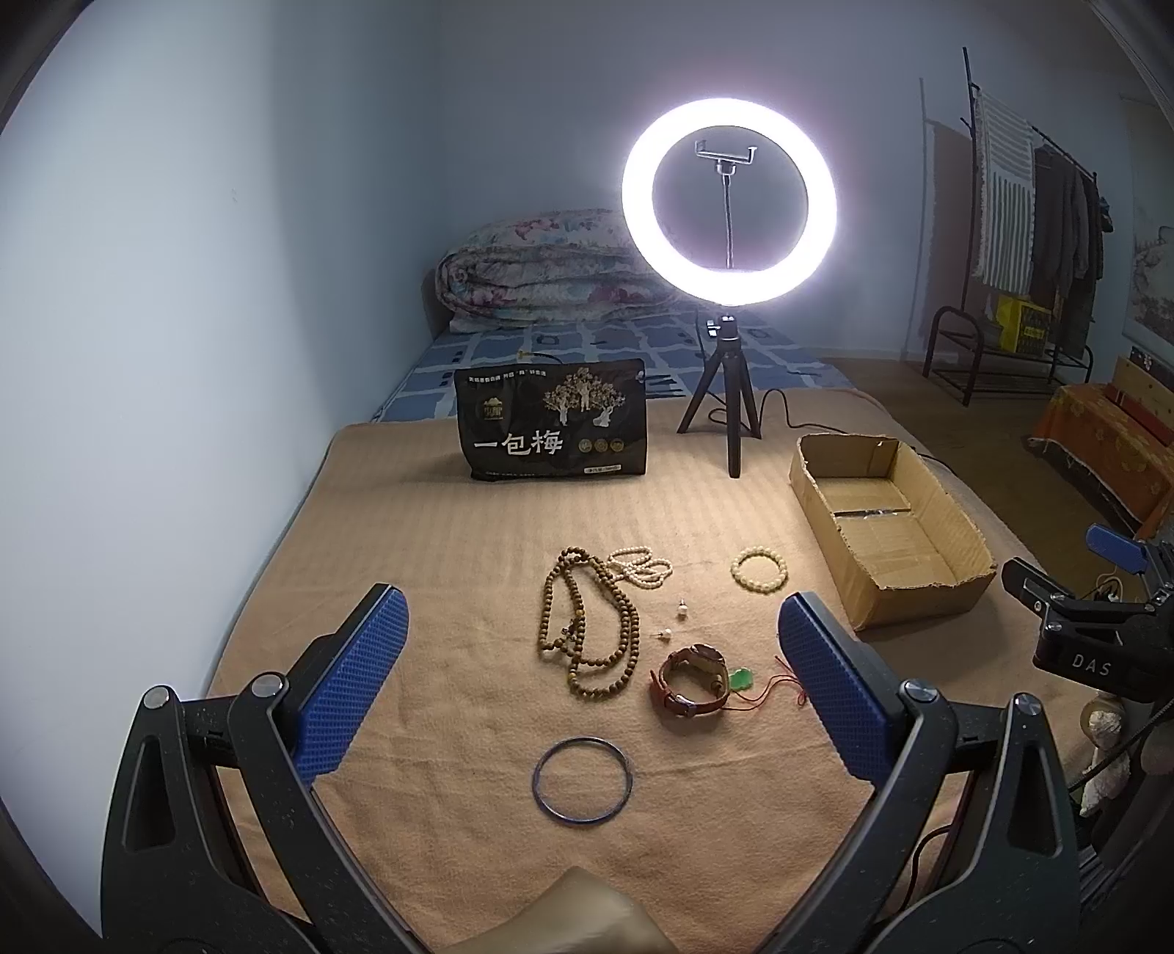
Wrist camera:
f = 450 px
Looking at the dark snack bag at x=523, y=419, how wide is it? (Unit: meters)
For the dark snack bag at x=523, y=419, the width is 0.142 m.
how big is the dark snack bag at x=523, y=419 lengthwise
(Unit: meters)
Judging from the image, the dark snack bag at x=523, y=419 is about 0.237 m long.
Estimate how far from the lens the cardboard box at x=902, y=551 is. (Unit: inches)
The cardboard box at x=902, y=551 is at a depth of 16.4 in.
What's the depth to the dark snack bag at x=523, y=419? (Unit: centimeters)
The dark snack bag at x=523, y=419 sits 56.1 cm from the camera.
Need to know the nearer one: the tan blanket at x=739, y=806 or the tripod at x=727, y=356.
Measured from the camera, the closer of the tan blanket at x=739, y=806 and the tripod at x=727, y=356 is the tan blanket.
